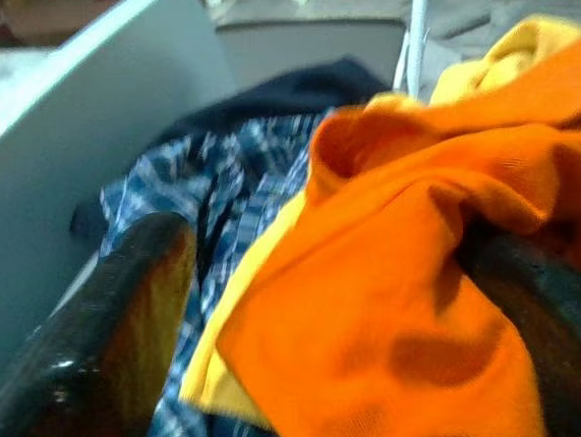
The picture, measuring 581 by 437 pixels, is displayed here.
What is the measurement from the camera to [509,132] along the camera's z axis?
94 mm

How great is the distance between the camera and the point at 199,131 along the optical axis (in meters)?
0.22

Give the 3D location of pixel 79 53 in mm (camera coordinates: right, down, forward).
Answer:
(-116, -91, 229)

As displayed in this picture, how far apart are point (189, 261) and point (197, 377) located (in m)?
0.05

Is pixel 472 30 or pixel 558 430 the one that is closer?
pixel 558 430

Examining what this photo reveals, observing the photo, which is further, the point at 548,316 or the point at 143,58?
the point at 143,58

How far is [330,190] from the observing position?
0.12 metres

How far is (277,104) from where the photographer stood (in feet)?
0.77

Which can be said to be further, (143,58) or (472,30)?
(472,30)

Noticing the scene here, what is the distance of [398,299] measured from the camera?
0.260ft

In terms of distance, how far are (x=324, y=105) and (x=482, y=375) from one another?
0.611ft

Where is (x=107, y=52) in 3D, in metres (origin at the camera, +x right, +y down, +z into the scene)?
(-0.105, -0.096, 0.239)

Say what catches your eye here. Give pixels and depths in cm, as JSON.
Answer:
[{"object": "orange garment", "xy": [402, 317], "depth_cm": 7.7}]

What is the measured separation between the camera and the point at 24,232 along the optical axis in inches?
7.79

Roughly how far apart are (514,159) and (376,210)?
0.03 m

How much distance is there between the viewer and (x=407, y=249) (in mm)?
85

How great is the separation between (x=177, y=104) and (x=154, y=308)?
24.1cm

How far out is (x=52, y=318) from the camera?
6.4 cm
